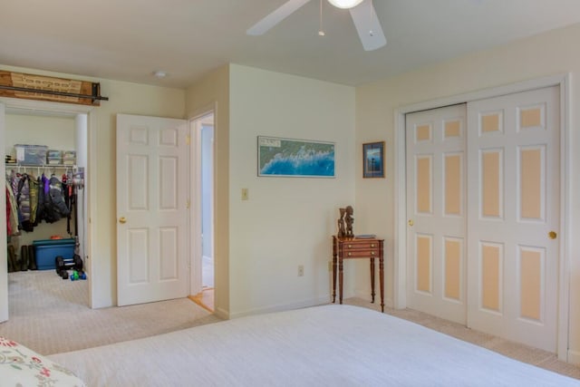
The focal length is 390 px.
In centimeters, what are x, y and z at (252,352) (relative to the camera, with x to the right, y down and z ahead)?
(-13, 57, 138)

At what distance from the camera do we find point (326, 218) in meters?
4.11

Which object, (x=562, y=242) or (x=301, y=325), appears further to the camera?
(x=562, y=242)

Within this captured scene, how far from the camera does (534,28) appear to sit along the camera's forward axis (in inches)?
107

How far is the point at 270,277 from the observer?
370cm

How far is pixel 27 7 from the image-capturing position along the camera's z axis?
2359 millimetres

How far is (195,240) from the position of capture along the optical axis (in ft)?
14.3

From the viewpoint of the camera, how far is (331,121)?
4.13 metres

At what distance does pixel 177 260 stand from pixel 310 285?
1.50 meters

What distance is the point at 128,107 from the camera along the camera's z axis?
4070 millimetres

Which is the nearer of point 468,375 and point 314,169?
point 468,375

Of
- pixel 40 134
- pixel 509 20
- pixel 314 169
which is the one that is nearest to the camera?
pixel 509 20

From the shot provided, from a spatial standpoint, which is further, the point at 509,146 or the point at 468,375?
the point at 509,146

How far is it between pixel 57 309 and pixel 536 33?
4.82 m

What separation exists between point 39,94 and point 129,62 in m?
0.95

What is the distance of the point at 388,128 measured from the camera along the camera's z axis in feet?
13.0

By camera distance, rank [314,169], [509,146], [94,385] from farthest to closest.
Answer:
1. [314,169]
2. [509,146]
3. [94,385]

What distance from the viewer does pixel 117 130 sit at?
3.92 metres

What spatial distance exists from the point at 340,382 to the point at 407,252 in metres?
2.91

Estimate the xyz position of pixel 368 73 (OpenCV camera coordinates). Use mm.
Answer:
(768, -1172, 3793)

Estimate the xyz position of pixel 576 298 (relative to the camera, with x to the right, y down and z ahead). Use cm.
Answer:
(197, 72, 266)

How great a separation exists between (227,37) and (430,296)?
2.91 m

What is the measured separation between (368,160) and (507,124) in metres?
1.43
